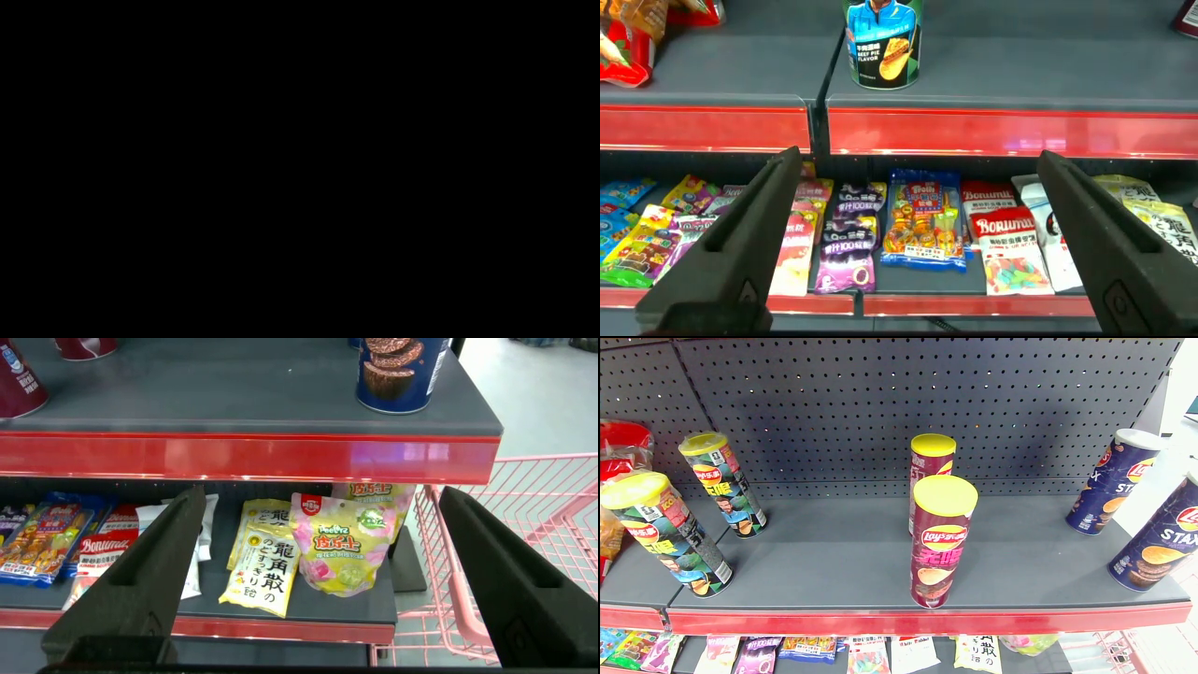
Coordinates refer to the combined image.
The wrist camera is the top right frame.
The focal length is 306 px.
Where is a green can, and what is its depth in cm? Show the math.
Location: (883, 42)
Edge pixels: (848, 44), (919, 44)
Size in pixels = 919 - 848 = 71 px
Actual size ≈ 5.7 cm
Distance = focal length * actual size / size in pixels = 306 * 5.7 / 71 = 24.6 cm
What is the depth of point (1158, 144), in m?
0.259
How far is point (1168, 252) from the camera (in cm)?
7.8
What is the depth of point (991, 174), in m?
0.709
